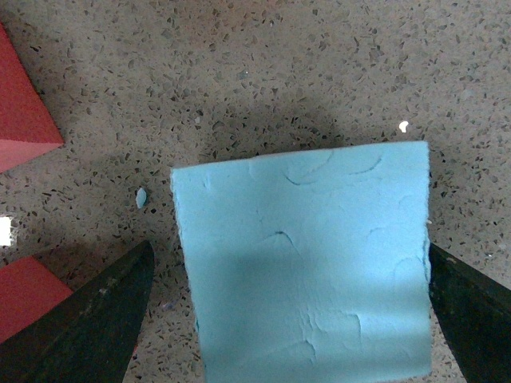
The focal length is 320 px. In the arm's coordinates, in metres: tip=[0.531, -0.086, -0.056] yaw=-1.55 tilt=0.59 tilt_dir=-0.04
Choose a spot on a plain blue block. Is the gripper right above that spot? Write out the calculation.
Plain blue block: at (306, 243)
Where the gripper would land: (287, 253)
Error right in the image ≈ 0.000 m
Error up in the image ≈ 0.006 m
Image right, in the arm's axes = (cos(yaw), sin(yaw)) = (cos(-1.55), sin(-1.55)) = (0.021, -1.000)
Image up, in the arm's axes = (-sin(yaw), cos(yaw)) = (1.000, 0.021)
Move = error right × image right + error up × image up = 0.000 × (0.021, -1.000) + 0.006 × (1.000, 0.021) = (0.006, 0.000) m
New position = tip + move = (0.531, -0.086) + (0.006, 0.000) = (0.537, -0.086) m
Distance to move = √(0.006² + 0.000²) = 0.006 m
Lined up (within 0.02 m)? 0.006 < 0.02, so yes
